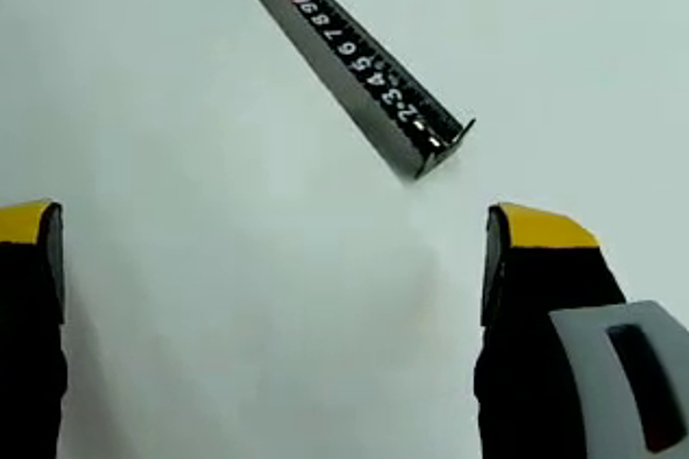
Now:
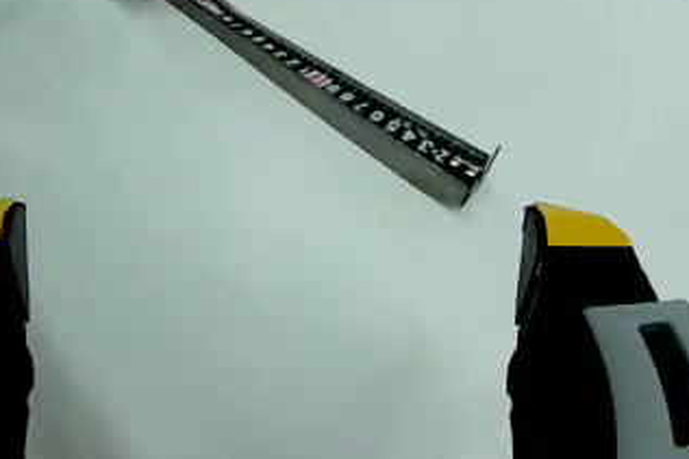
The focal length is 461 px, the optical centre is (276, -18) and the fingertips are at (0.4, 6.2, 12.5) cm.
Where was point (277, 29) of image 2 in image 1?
out of view
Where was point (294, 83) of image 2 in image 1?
out of view
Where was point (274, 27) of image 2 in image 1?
out of view
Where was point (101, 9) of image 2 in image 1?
out of view
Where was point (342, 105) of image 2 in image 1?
[312, 28]
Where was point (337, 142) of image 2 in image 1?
[301, 69]
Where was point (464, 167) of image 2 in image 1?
[428, 133]
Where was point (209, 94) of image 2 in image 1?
out of view
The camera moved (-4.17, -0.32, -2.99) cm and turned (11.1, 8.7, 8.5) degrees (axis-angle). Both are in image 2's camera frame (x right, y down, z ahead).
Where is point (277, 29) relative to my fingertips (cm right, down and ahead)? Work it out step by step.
In image 1: out of view, so can't triangulate
Estimated depth: about 29.3 cm
Right of the camera = (x - centre x) * depth / focal length = (277 - 276) * 29.3 / 461 = 0.1 cm
Down from the camera = (y - centre y) * depth / focal length = (29 - (-18)) * 29.3 / 461 = 3.0 cm
Offset = (right, down, depth) - fingertips = (0.1, 3.0, 29.3) - (0.4, 6.2, 12.5) = (-0.3, -3.2, 16.8) cm
Would closing now pinch that exact spot? no
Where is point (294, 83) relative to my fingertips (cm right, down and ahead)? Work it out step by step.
In image 1: out of view, so can't triangulate
Estimated depth: about 24.6 cm
Right of the camera = (x - centre x) * depth / focal length = (294 - 276) * 24.6 / 461 = 1.0 cm
Down from the camera = (y - centre y) * depth / focal length = (83 - (-18)) * 24.6 / 461 = 5.4 cm
Offset = (right, down, depth) - fingertips = (1.0, 5.4, 24.6) - (0.4, 6.2, 12.5) = (0.6, -0.8, 12.1) cm
Would closing now pinch that exact spot? no
